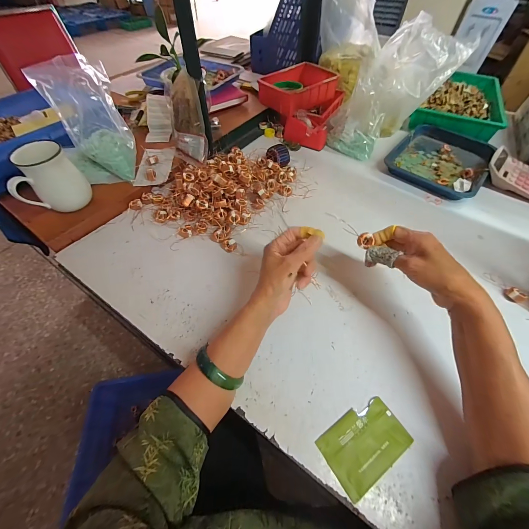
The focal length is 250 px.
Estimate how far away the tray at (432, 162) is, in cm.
65.5
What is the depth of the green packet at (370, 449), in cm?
30.5
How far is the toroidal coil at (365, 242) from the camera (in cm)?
35.5
